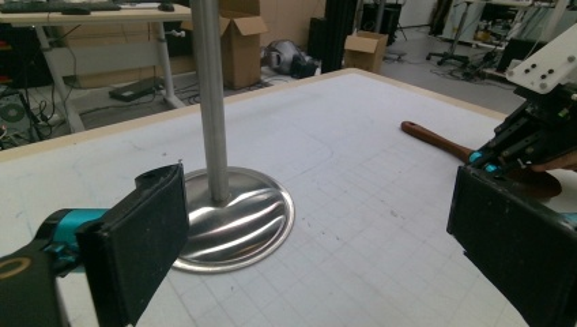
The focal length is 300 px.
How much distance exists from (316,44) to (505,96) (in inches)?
74.28

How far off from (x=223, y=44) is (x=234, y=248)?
2269mm

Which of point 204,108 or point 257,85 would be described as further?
point 257,85

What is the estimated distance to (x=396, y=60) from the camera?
11.456ft

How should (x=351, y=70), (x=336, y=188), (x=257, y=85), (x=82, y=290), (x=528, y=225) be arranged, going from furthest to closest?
(x=257, y=85) > (x=351, y=70) > (x=336, y=188) > (x=82, y=290) > (x=528, y=225)

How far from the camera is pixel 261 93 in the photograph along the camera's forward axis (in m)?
0.579

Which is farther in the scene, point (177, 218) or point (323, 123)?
point (323, 123)

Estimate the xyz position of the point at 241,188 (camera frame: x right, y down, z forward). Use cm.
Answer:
(-5.1, 2.7, 31.7)

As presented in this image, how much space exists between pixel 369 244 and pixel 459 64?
395.0cm

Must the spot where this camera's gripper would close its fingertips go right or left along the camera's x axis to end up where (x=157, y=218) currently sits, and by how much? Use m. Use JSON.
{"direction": "left", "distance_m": 0.042}

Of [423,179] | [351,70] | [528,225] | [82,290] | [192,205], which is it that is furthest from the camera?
[351,70]

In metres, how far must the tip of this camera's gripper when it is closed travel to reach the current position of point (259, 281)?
0.152

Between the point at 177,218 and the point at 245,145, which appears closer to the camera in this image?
the point at 177,218

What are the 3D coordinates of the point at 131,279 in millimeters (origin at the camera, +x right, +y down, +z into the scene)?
(-33, 24, 61)

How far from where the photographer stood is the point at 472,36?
3.750 metres

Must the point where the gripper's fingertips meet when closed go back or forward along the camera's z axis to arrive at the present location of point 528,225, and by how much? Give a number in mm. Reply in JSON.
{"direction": "back", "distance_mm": 46}

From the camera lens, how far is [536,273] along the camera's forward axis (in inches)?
2.59

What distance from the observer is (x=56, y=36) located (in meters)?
1.685

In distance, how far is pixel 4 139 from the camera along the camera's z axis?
127.5 centimetres

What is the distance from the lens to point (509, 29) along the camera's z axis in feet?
11.542

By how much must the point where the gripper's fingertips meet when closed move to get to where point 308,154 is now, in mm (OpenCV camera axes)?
(16, -19, 284)

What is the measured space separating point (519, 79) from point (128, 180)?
1.425 feet

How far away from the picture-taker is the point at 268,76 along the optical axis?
258.9cm

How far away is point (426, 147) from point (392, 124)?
78mm

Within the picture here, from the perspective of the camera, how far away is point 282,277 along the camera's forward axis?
0.783ft

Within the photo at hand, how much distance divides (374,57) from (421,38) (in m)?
2.710

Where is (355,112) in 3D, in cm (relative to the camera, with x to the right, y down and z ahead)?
(12.0, -9.1, 52.7)
